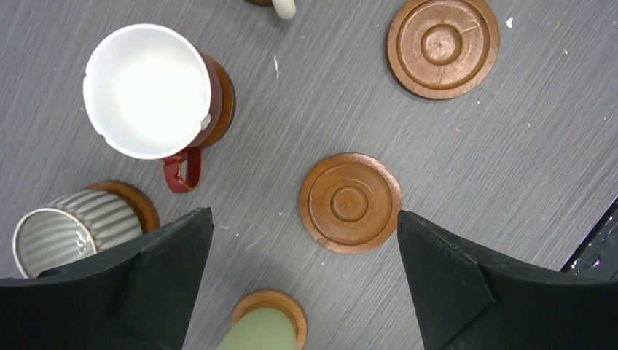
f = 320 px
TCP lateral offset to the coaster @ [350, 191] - right 4.8 cm
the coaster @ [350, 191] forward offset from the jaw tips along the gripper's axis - 12.2 cm
